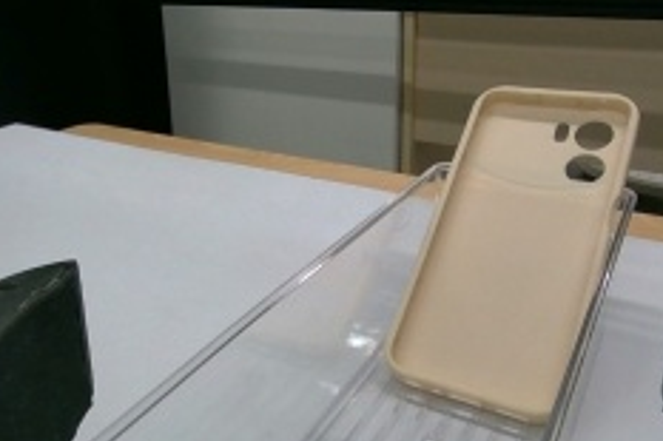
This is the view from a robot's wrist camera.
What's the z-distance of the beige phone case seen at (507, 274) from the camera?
about 27.9 cm

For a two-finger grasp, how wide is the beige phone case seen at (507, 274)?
about 8.1 cm

